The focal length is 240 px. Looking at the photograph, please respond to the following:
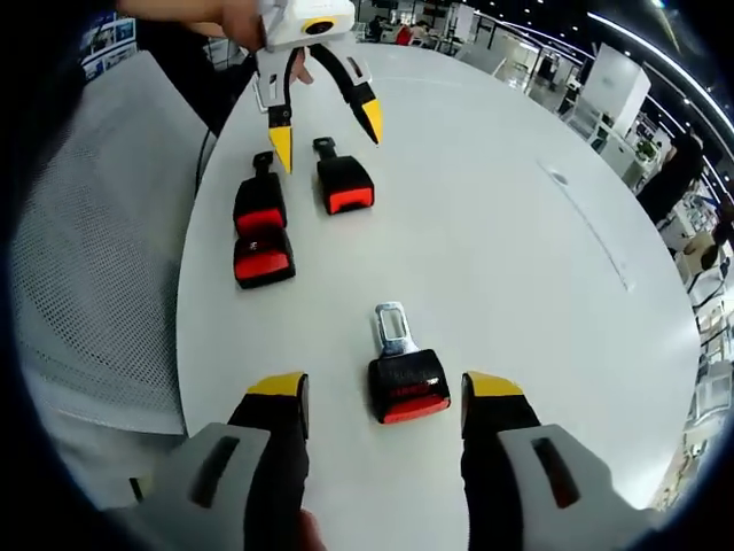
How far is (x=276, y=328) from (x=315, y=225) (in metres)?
0.110

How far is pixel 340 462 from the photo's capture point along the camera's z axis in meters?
0.133

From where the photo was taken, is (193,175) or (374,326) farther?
(193,175)

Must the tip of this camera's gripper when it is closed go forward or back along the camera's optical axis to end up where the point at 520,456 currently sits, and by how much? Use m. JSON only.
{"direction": "back", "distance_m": 0.081}

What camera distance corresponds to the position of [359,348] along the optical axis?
17.9 cm

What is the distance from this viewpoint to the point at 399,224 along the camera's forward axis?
24.7cm

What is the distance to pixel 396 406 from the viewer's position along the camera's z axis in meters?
0.140

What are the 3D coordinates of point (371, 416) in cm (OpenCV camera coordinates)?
(-0.3, 10.2, 15.4)

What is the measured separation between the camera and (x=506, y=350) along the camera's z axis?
190 mm

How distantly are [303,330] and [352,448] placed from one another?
0.323 ft

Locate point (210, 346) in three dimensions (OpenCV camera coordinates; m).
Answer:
(-0.136, 0.059, 0.162)

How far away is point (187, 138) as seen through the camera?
252 millimetres

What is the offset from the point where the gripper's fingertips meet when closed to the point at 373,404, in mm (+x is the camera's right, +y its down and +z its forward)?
(-5, 31, 31)

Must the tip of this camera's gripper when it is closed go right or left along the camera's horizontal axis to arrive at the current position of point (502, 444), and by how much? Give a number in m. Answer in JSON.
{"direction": "right", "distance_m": 0.033}

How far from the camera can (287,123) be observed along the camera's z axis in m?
0.183

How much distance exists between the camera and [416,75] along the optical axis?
1.952ft

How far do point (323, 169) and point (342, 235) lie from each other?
0.080 m

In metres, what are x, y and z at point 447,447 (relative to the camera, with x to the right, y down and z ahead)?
(0.056, 0.132, 0.146)

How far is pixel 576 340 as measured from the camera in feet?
0.666

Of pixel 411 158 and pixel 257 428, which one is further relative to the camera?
pixel 411 158

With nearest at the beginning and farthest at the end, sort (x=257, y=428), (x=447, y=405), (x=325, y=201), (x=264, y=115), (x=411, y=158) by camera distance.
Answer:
(x=257, y=428)
(x=447, y=405)
(x=325, y=201)
(x=411, y=158)
(x=264, y=115)

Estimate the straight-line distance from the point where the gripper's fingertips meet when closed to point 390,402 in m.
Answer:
0.026

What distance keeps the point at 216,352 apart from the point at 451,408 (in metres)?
0.193

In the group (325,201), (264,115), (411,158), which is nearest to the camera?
(325,201)

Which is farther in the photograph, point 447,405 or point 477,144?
point 477,144

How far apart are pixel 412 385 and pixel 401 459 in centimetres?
6.3
